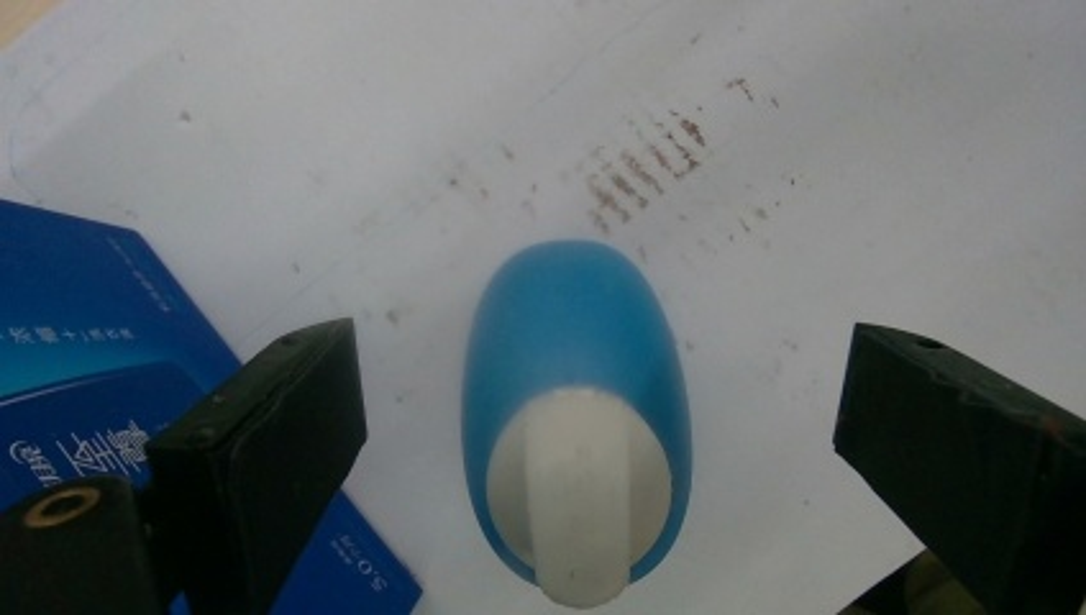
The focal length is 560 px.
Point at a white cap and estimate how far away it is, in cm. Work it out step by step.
Location: (577, 475)
Edges: (510, 422), (642, 554)
Apparent span = √((642 − 510)² + (554 − 422)²) = 187 px
True span ≈ 3.2 cm
Distance = focal length × true span / apparent span = 560 × 3.2 / 187 = 9.6 cm
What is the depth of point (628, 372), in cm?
11.9
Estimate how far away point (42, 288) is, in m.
0.209
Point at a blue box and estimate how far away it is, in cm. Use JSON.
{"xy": [113, 352], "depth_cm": 21.8}
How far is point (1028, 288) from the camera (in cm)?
27.7
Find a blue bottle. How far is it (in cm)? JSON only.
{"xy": [575, 393], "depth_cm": 10.4}
